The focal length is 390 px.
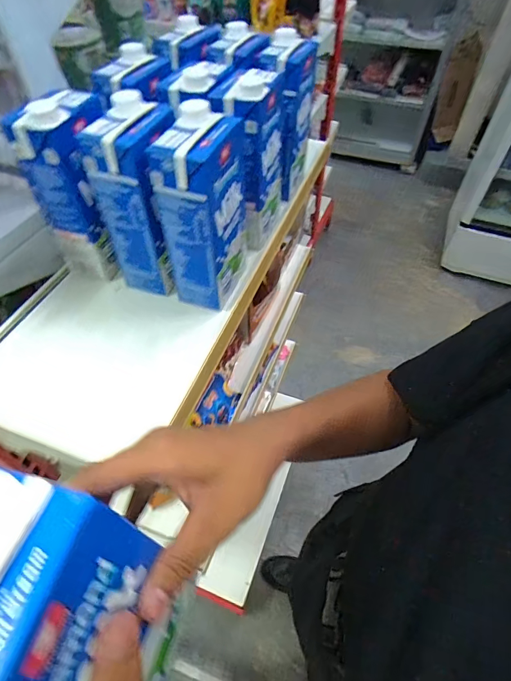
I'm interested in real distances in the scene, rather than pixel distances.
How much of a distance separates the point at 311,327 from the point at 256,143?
1.591 metres

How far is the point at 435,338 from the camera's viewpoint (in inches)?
86.64

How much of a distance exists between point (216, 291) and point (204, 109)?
7.33 inches

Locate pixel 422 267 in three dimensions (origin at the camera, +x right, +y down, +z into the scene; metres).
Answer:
(1.051, -0.463, 2.440)

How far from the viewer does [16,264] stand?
0.542 metres

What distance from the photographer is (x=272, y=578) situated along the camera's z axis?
1345 millimetres

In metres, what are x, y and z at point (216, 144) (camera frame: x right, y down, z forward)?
(-0.035, -0.178, 0.352)

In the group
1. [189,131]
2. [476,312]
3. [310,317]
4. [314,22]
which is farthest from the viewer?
[476,312]

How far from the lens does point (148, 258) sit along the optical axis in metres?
0.453

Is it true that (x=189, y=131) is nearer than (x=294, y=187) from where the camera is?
Yes

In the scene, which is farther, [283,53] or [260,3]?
[260,3]

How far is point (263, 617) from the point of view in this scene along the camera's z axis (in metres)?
1.279

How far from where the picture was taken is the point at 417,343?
2155mm

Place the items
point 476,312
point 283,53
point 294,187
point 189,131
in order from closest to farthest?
1. point 189,131
2. point 283,53
3. point 294,187
4. point 476,312

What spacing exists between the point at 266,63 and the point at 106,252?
12.51 inches

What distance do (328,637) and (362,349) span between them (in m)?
1.759

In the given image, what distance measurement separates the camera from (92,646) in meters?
0.165

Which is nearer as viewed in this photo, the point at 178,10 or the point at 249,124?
the point at 249,124

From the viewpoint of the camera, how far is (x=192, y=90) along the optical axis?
427 millimetres

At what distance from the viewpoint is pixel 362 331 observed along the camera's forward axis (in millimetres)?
2104

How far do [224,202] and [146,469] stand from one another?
0.928 ft

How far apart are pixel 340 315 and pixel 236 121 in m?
1.800

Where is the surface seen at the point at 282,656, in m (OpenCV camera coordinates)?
(0.086, 1.015, 1.244)
